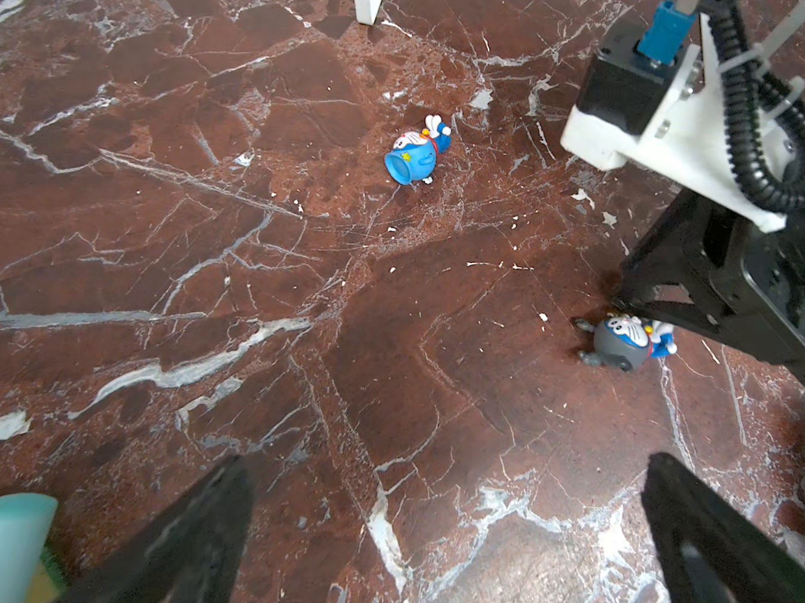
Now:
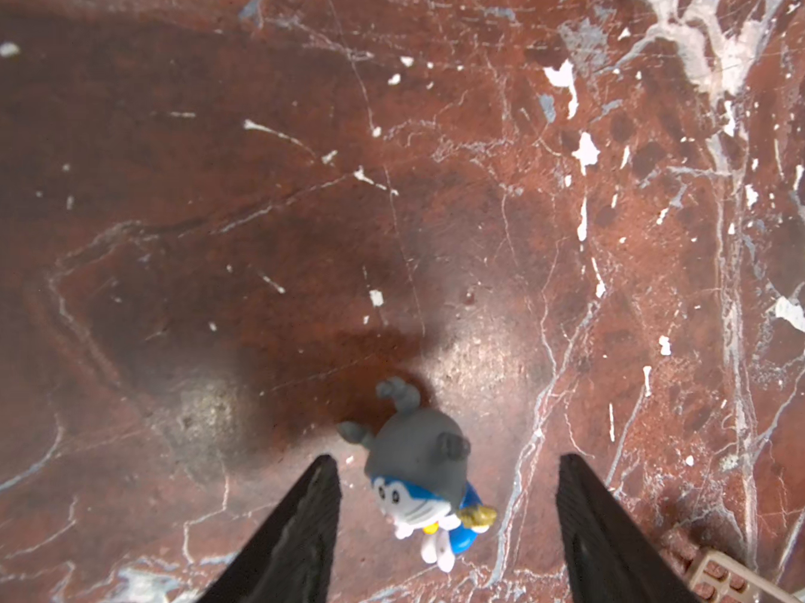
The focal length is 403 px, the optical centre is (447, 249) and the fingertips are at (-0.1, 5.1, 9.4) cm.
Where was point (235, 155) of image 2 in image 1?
[467, 276]
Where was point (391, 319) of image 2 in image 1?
[554, 325]
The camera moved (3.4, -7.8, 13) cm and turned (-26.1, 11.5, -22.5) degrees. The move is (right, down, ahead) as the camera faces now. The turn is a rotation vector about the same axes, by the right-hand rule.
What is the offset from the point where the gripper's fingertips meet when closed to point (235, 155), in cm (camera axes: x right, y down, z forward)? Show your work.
Match in image 1: (467, 276)
Lens distortion: small
Without the rotation = (467, 276) rotated by (26.1, -11.5, 22.5) degrees = (410, 77)
Parallax in x = 410 − 235 = 175 px
Pixels from centre = 410 − 447 = -37 px
Depth = (focal length × move right − pixels from centre × move ahead) / parallax = (403 × 3.4 − (-37) × 13) / 175 = (1370.2 − (-481)) / 175 = 1851.2 / 175 = 10.6 cm
Right of the camera ≈ -5.6 cm
Down from the camera ≈ -2.3 cm
From the fingertips = (right, down, depth) − fingertips = (-5.6, -2.3, 10.6) − (-0.1, 5.1, 9.4) = (-5.5, -7.4, 1.2) cm
If I closed now, would that point be between the fingertips? no
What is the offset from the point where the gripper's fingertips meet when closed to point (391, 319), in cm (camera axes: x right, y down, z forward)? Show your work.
Match in image 1: (554, 325)
Lens distortion: small
Without the rotation = (554, 325) rotated by (26.1, -11.5, 22.5) degrees = (471, 162)
Parallax in y = 162 − 319 = -157 px
Pixels from centre = 162 − 249 = -87 px
Depth = (focal length × move down − pixels from centre × move ahead) / parallax = (403 × (-7.8) − (-87) × 13) / (-157) = (-3143.4 − (-1131)) / (-157) = -2012.4 / (-157) = 12.8 cm
Right of the camera = (x − centre x) × depth / focal length = (391 − 447) × 12.8 / 403 = -1.8 cm
Down from the camera = (y − centre y) × depth / focal length = (319 − 249) × 12.8 / 403 = 2.2 cm
From the fingertips = (right, down, depth) − fingertips = (-1.8, 2.2, 12.8) − (-0.1, 5.1, 9.4) = (-1.7, -2.9, 3.4) cm
If I closed now, would that point be between the fingertips? no
